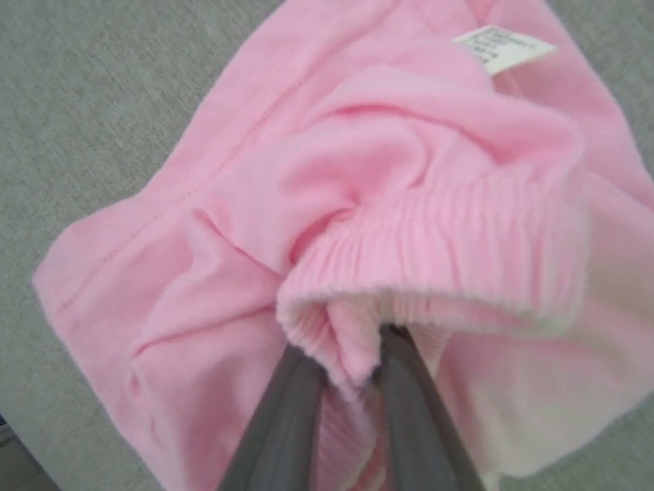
the tag at pixel x=506, y=48 ↔ the spot at x=309, y=367 distance - 94 millimetres
the spot at x=55, y=131 distance to camera - 122 millimetres
the spot at x=242, y=114 / the spot at x=71, y=25 distance - 75 millimetres
distance the spot at x=27, y=104 to the spot at x=227, y=35 - 80 millimetres
the tag at pixel x=506, y=48 depth value - 84 millimetres
